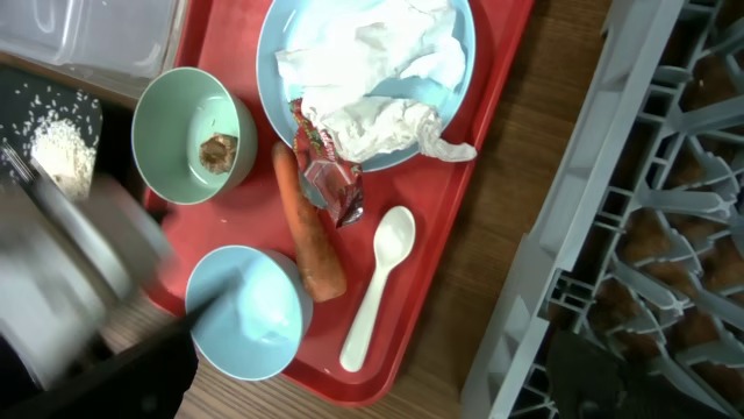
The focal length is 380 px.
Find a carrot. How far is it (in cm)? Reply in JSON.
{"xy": [321, 271], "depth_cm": 31.1}
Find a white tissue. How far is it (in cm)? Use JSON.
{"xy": [376, 127], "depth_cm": 28.7}
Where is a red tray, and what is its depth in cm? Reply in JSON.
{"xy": [238, 219], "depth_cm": 37.2}
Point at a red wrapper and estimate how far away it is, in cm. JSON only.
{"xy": [331, 174], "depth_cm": 30.5}
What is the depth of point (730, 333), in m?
0.249
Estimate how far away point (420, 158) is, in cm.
31.2
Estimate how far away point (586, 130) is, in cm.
23.0
